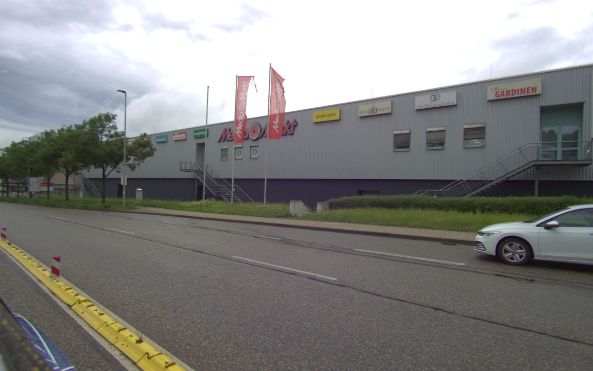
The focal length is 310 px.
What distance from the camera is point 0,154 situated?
53.3m

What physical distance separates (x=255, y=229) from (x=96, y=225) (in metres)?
7.62

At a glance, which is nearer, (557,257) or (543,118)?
(557,257)

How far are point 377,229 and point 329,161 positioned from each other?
1716 cm

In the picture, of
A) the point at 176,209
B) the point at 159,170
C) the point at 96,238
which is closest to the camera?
the point at 96,238

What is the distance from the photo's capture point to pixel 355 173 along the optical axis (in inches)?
1133

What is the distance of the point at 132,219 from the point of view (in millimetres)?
19249

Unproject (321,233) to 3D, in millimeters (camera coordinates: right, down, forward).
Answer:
(1058, 1971, 13308)

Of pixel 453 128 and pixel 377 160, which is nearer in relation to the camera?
pixel 453 128

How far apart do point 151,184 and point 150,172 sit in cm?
192

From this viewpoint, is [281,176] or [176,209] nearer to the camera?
[176,209]

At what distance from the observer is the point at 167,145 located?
157 ft

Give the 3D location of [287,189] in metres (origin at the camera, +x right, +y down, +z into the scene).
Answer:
(-1.01, 0.38, 33.88)

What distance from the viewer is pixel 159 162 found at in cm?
4922

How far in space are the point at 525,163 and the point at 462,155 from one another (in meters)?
3.85

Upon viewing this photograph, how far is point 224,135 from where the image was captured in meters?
39.6

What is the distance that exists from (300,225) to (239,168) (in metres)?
24.3

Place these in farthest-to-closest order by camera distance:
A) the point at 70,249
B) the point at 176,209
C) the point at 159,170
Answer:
the point at 159,170
the point at 176,209
the point at 70,249

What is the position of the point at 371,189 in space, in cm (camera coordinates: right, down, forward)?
(669, 38, 2818)

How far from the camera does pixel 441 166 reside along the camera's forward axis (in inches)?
964

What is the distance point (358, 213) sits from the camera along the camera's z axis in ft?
56.4

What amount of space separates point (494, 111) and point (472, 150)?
9.50ft

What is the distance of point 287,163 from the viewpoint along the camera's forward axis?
33.7 meters
